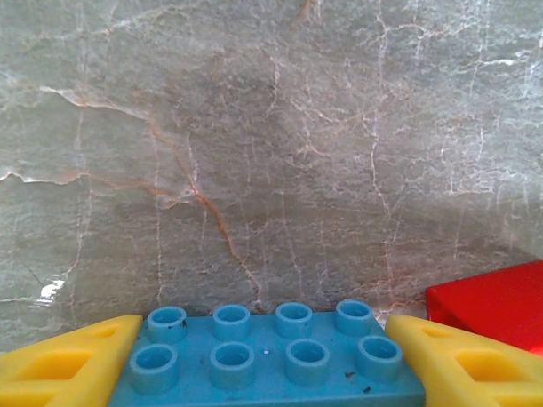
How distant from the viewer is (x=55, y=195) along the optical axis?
8.3cm

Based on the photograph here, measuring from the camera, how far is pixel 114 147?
0.083m

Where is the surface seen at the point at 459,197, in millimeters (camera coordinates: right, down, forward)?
(53, -2, 99)

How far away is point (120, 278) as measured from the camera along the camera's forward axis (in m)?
0.090

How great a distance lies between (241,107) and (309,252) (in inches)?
1.67

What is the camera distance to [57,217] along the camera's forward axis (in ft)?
0.277

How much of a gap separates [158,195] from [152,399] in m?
0.045

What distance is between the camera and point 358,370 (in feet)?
0.243

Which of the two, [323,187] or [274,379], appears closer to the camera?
[274,379]

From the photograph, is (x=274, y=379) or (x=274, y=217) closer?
(x=274, y=379)

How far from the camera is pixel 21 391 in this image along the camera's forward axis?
0.186 ft

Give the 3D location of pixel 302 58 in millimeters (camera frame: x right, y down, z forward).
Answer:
(7, -35, 84)

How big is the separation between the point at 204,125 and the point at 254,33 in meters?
0.024

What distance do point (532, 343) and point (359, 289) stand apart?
4.0 cm

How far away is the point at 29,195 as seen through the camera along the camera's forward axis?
82mm

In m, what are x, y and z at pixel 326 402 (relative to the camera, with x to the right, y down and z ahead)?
(0.011, 0.038, 0.067)

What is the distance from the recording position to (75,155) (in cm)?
8.2

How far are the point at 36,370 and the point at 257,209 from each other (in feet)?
0.192

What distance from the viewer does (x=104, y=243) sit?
0.287 feet

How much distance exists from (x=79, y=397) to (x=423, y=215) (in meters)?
0.090

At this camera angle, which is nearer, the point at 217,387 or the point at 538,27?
the point at 217,387
